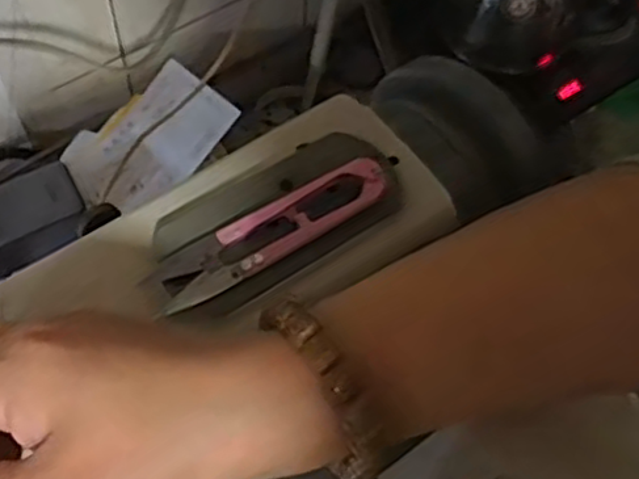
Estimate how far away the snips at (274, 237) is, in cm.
32.0
